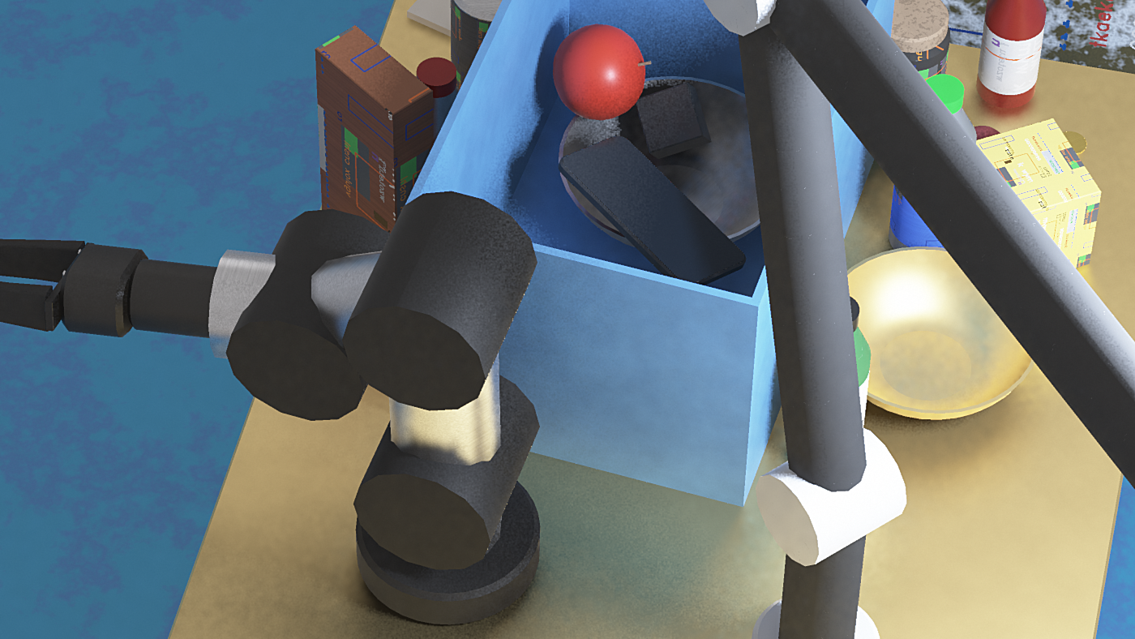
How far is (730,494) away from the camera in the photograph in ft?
9.822

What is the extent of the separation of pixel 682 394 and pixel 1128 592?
1.189 meters

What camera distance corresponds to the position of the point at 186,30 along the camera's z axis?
4.486 m

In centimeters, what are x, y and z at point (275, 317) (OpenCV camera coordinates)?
(-19.7, -0.1, 280.1)

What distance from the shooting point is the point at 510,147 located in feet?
10.310

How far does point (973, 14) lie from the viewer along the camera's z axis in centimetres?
374.2

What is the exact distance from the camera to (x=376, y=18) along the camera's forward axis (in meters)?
4.503

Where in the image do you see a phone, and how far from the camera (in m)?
(651, 212), 3.085 m

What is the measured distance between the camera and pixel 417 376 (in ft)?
8.988

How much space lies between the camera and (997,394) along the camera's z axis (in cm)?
304.2

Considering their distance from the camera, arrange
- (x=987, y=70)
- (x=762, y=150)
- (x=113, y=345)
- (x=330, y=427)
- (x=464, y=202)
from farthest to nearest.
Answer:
(x=113, y=345) > (x=987, y=70) > (x=330, y=427) > (x=464, y=202) > (x=762, y=150)

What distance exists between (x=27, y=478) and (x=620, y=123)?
3.553ft

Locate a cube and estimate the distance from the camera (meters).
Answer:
(672,121), 3.164 meters

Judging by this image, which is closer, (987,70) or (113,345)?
(987,70)

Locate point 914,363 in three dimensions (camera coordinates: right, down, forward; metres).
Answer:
(0.258, 0.033, 3.087)

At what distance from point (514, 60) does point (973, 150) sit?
719 millimetres

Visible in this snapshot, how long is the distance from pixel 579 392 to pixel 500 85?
251 millimetres

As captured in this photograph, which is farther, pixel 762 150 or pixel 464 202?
pixel 464 202

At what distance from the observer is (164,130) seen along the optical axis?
438.8 centimetres
